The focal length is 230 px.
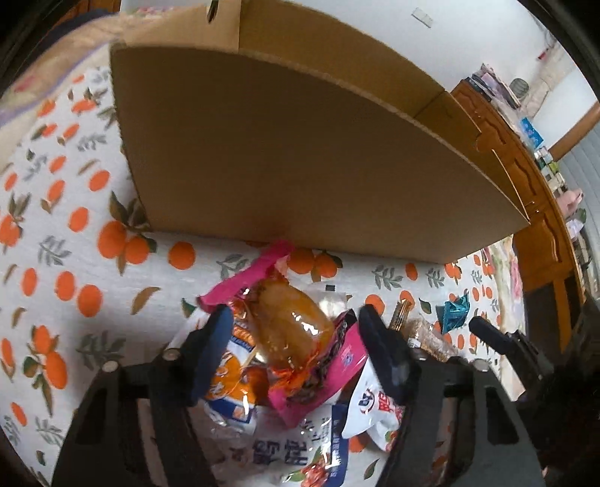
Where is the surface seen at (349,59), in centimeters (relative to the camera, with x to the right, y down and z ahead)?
(6.4, -23.6, 20.9)

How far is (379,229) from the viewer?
0.14m

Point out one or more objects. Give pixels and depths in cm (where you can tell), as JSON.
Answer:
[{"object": "pink packet", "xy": [338, 375], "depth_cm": 12.7}, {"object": "orange-print sheet", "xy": [75, 262]}, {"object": "blue wrapper", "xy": [456, 311], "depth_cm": 19.7}, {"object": "wooden headboard", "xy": [525, 187]}, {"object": "open cardboard box", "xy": [300, 157], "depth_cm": 8.1}]

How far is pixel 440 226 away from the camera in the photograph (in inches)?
5.41

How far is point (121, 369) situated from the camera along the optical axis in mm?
60

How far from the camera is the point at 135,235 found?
0.13 meters

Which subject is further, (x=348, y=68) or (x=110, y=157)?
(x=348, y=68)

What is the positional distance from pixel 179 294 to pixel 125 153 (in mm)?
88

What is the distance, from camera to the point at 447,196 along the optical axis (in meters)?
0.10

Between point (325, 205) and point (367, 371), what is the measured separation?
119 millimetres

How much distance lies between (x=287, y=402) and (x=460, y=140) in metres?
0.33

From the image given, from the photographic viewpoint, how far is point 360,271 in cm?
18.6

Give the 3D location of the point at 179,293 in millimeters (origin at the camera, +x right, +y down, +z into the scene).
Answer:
(-73, 27, 126)

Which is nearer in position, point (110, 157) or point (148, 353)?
point (148, 353)

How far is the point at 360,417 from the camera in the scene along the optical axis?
4.68 inches

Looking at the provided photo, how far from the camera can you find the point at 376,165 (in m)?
0.08

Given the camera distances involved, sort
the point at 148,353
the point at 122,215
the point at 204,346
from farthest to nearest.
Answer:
1. the point at 122,215
2. the point at 148,353
3. the point at 204,346

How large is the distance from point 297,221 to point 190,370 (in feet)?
0.31
